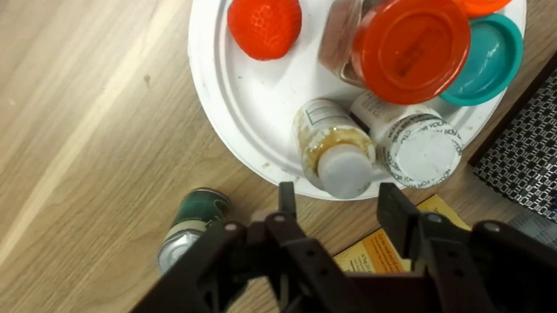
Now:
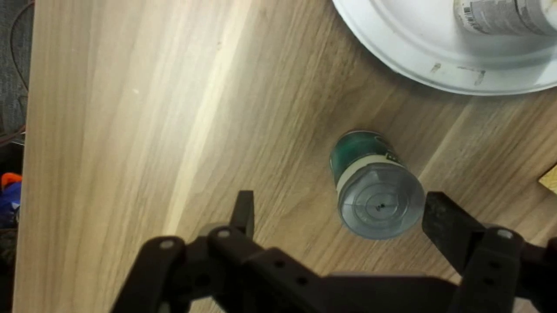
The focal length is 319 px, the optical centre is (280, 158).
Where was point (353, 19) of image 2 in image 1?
[211, 114]
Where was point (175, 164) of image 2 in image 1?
[37, 174]
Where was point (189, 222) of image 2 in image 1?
[40, 226]
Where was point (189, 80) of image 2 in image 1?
[67, 109]
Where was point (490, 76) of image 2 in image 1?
[302, 182]
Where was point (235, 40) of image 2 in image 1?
[117, 91]
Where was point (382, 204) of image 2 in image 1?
hidden
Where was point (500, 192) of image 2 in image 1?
hidden
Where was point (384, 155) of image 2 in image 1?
[206, 222]
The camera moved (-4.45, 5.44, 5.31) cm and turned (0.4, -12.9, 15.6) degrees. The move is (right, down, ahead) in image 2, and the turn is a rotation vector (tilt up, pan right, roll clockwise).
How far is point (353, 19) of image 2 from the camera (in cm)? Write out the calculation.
Match in image 1: (211, 114)
Lens distortion: small
Corrected for the turn = (211, 114) rotated by (-0.4, 12.9, -15.6) degrees = (274, 127)
Parallax in y = 127 − 19 = 108 px
Pixels from centre = 127 − 158 = -31 px
Depth = (focal length × move down − pixels from centre × move ahead) ÷ parallax = (319 × 5.44 − (-31) × 5.31) ÷ 108 = (1735.36 − (-164.61)) ÷ 108 = 1899.97 ÷ 108 = 17.6 cm
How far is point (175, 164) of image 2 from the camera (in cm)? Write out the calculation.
Match in image 1: (37, 174)
Lens distortion: small
Corrected for the turn = (37, 174) rotated by (-0.4, 12.9, -15.6) degrees = (146, 222)
Parallax in y = 222 − 164 = 58 px
Pixels from centre = 222 − 158 = 64 px
Depth = (focal length × move down − pixels from centre × move ahead) ÷ parallax = (319 × 5.44 − 64 × 5.31) ÷ 58 = (1735.36 − 339.84) ÷ 58 = 1395.52 ÷ 58 = 24.1 cm
